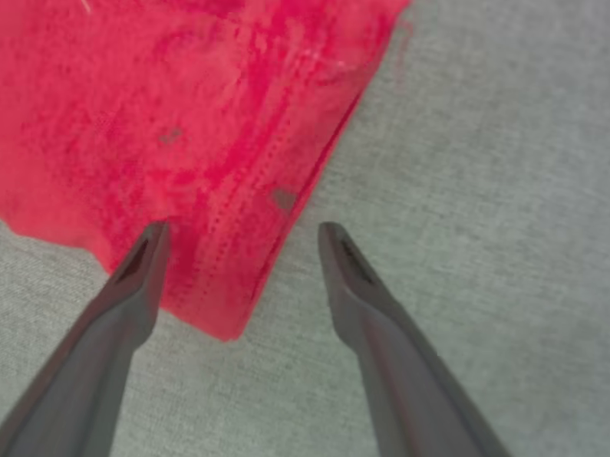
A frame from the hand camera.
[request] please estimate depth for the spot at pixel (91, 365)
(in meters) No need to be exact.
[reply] It's 0.06 meters away.
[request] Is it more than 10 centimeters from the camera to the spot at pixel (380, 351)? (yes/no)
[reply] No
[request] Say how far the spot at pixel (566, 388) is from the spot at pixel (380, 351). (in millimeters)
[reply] Roughly 95 millimeters.
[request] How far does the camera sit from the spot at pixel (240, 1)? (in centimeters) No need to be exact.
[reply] Its depth is about 10 centimeters.
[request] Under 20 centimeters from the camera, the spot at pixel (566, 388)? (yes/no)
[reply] Yes
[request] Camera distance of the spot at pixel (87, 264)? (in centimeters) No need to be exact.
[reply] It's roughly 11 centimeters from the lens.
